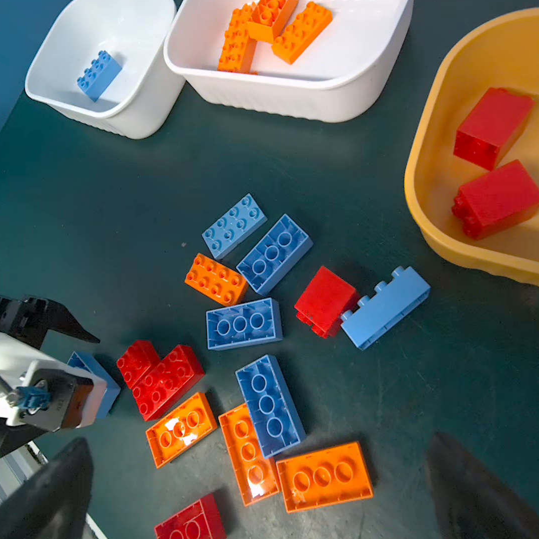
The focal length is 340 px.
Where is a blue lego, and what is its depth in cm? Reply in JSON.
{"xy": [380, 311], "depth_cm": 24.3}
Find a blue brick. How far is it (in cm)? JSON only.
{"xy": [273, 415], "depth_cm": 26.9}
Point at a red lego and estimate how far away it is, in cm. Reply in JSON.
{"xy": [490, 130], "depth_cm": 24.7}
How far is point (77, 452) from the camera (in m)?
0.100
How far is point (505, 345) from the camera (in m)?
0.233
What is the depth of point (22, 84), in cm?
61.8
